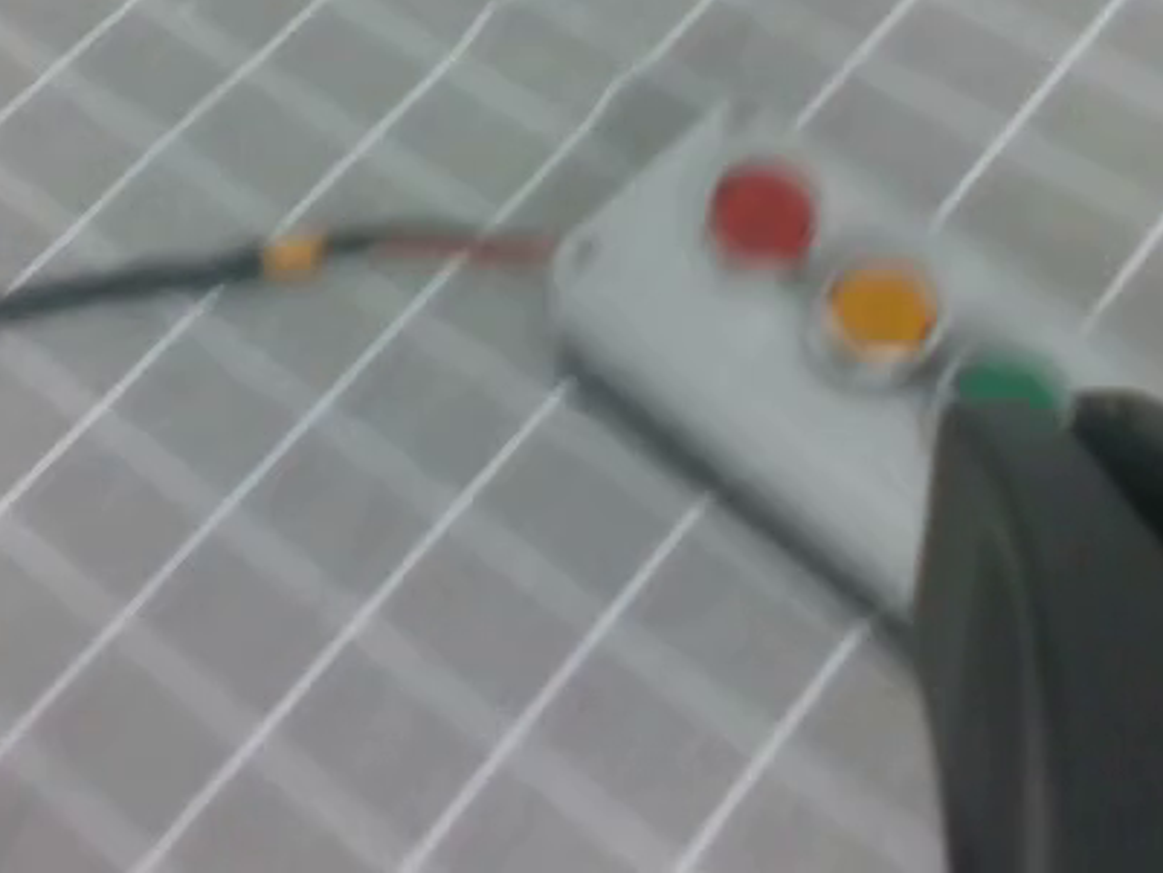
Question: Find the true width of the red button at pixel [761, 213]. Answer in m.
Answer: 0.024 m

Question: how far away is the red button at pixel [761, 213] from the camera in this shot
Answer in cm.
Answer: 41.3 cm

